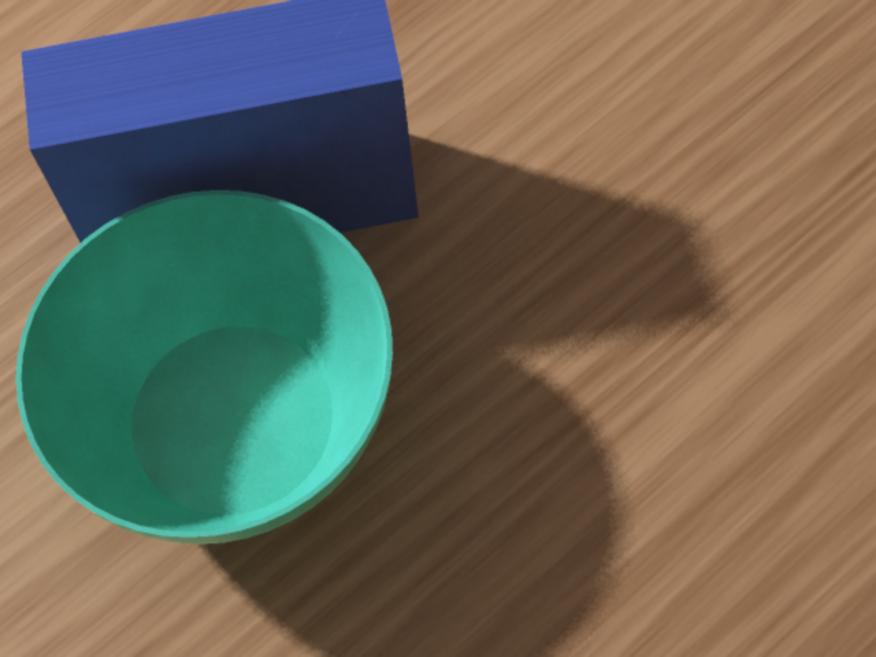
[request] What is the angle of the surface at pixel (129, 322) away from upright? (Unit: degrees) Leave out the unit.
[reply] 29
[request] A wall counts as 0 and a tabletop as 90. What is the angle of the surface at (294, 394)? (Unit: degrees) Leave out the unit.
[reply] 90
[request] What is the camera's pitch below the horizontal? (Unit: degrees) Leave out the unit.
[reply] 65
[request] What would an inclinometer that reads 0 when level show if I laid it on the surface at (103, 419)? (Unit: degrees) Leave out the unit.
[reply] 58
